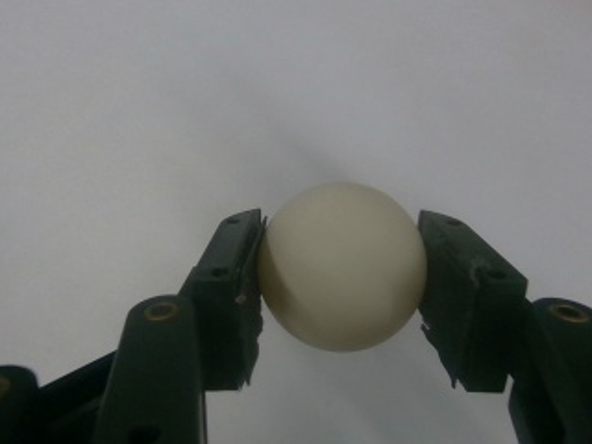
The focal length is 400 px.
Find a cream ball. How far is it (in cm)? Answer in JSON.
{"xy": [339, 267], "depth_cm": 8.3}
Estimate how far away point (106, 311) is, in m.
0.196
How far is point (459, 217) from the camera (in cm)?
22.8
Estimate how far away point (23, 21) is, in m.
0.244
